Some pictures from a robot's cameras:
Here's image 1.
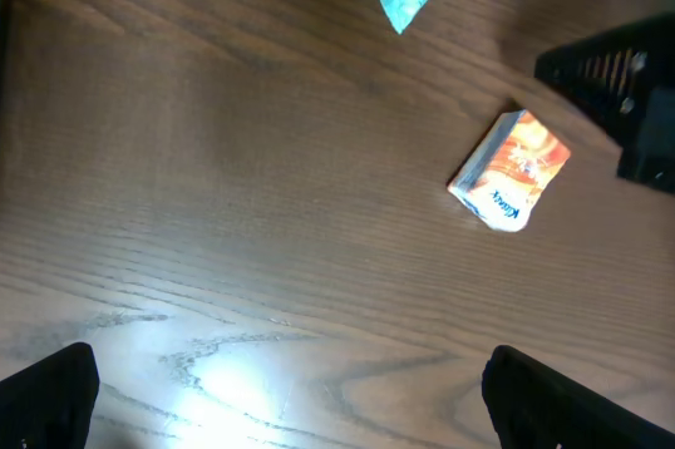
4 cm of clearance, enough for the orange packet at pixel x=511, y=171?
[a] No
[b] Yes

[a]

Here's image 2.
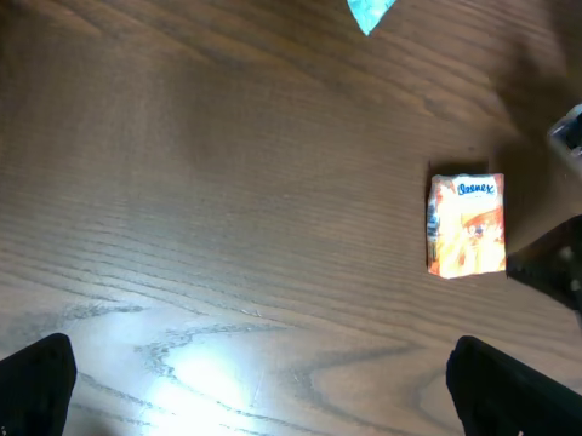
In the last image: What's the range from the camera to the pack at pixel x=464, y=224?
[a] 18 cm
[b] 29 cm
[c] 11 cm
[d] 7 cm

[b]

